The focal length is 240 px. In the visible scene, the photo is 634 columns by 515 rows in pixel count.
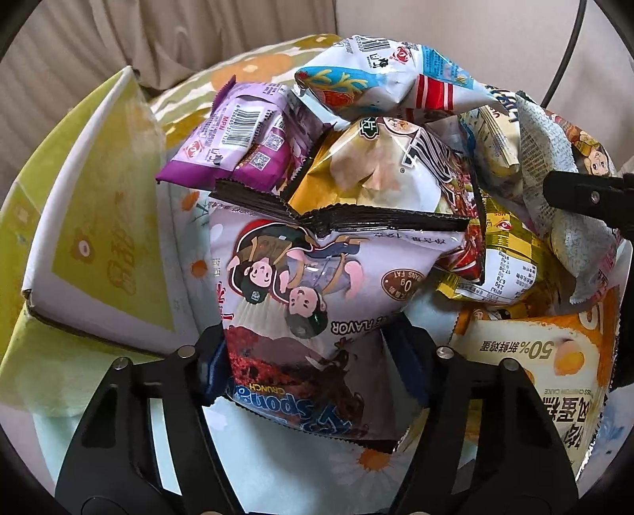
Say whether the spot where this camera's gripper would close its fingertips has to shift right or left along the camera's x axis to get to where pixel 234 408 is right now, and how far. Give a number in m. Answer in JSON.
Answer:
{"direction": "left", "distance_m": 0.042}

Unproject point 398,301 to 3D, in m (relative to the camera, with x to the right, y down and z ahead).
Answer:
(0.025, 0.018, 0.072)

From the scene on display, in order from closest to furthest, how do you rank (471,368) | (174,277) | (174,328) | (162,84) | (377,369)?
(471,368) < (377,369) < (174,328) < (174,277) < (162,84)

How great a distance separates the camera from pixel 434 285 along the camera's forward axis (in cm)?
11.9

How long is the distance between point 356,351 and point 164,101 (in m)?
1.007

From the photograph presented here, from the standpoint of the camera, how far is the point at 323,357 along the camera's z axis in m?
0.070

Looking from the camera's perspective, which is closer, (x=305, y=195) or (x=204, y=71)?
(x=305, y=195)

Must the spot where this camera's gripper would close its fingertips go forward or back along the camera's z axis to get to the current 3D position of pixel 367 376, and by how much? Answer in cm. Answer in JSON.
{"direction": "back", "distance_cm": 5.1}

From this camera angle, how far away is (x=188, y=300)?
134mm

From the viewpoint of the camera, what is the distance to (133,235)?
0.101m

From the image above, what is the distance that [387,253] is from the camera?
6.9 centimetres

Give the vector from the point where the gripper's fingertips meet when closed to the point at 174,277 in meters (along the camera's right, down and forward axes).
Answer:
(-0.088, -0.013, 0.002)

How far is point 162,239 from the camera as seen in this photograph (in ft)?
0.450

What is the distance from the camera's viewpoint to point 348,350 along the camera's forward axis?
0.077m

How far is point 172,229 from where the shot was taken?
163mm

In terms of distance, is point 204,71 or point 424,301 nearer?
point 424,301

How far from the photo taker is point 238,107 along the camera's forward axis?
108mm

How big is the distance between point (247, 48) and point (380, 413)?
4.707 feet

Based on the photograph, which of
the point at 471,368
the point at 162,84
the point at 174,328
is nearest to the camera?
the point at 471,368

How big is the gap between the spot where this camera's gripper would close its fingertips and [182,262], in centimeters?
9.5

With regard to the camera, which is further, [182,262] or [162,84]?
[162,84]

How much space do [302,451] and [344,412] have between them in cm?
4.9

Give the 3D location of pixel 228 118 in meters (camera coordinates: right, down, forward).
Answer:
(-0.045, -0.063, 0.107)

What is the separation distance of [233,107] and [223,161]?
0.032 metres

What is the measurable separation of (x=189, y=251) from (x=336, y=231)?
123 millimetres

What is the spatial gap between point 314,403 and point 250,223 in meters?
0.062

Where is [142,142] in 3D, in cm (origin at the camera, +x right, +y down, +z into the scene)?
(-14.2, -8.2, 14.9)
